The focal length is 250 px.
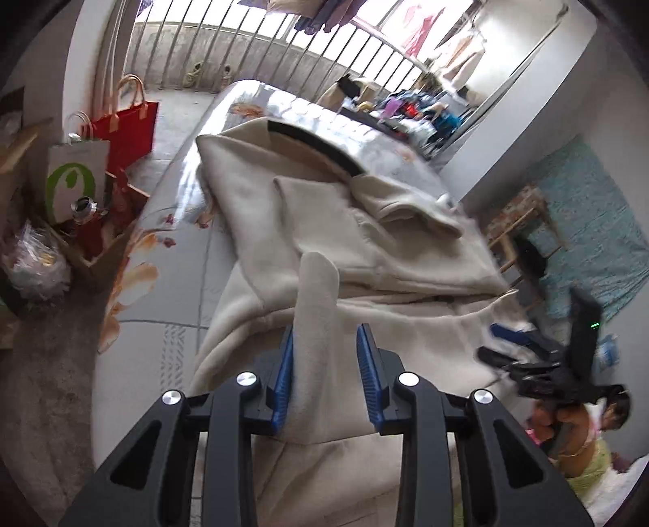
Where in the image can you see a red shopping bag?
(129, 125)

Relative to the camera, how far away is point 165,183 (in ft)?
0.63

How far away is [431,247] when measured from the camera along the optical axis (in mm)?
303

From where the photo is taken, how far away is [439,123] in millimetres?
1479

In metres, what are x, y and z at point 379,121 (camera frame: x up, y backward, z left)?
(0.841, -1.174, -0.310)

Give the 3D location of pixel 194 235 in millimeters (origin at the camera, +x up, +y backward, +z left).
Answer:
(28, -164, 95)

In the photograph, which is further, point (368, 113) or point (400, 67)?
point (400, 67)

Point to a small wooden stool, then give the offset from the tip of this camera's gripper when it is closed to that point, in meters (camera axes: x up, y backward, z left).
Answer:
[523,219], offset (0.368, -1.028, -1.238)

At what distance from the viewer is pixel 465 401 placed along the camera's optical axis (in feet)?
0.22

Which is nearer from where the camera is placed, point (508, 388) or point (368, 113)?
point (508, 388)

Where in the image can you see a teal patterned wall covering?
(589, 228)

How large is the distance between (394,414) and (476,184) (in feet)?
5.74

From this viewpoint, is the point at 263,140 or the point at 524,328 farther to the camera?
the point at 524,328

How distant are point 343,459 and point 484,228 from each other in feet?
6.67

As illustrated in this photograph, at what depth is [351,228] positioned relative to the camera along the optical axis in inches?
8.48

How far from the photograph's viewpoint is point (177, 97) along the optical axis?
1234mm

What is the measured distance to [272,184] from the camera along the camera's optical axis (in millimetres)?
209

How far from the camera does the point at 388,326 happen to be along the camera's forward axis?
0.598ft

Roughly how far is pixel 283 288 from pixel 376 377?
85 mm

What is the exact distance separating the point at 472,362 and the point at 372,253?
155mm

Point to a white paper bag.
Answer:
(75, 179)
